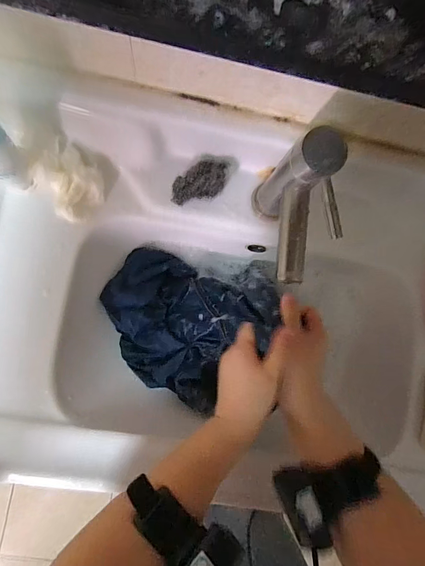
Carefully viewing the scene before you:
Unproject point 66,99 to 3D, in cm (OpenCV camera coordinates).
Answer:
(-16.7, -21.1, 39.7)

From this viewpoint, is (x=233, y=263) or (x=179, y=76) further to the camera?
(x=233, y=263)

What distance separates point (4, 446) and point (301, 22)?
20.35 inches

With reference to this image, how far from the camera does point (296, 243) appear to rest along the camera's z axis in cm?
36.7

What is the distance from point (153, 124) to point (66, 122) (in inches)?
4.09

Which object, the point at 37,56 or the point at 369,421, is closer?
the point at 37,56

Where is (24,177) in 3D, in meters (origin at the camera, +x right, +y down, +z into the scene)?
(-0.231, -0.130, 0.424)

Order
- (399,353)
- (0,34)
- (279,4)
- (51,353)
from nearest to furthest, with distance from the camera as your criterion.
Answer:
(279,4), (0,34), (51,353), (399,353)

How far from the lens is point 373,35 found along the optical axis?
17.6 centimetres

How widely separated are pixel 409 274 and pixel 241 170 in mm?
292

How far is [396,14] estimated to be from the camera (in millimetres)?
180

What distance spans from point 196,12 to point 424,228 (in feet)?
1.47

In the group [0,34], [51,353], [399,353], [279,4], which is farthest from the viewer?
[399,353]

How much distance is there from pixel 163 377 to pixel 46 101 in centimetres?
38.5

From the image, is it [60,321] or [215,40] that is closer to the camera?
[215,40]

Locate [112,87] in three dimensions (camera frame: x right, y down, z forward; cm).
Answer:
(-11.4, -22.3, 39.4)

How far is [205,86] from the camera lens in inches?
14.95

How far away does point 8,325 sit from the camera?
455 millimetres

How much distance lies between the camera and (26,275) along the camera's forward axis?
46.0cm

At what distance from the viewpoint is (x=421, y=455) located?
1.572ft

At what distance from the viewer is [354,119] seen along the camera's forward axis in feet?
1.35

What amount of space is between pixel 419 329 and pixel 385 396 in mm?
112

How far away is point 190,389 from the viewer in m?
0.50
